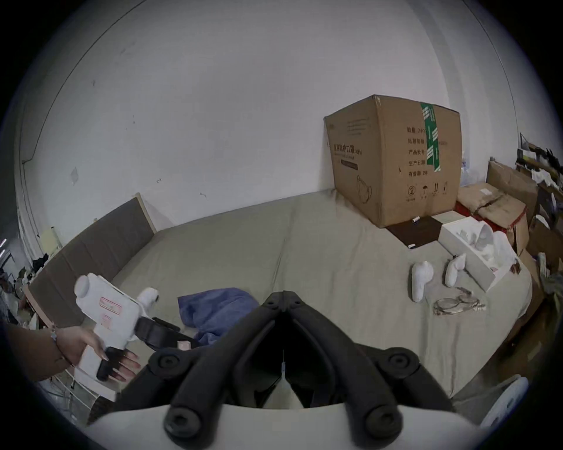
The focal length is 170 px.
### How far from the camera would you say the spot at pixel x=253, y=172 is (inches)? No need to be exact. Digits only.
42

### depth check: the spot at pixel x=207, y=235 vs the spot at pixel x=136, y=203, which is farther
spot at pixel x=136, y=203

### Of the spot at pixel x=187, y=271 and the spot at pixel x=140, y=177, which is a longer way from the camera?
spot at pixel x=140, y=177

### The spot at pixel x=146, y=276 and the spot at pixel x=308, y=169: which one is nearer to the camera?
spot at pixel x=146, y=276

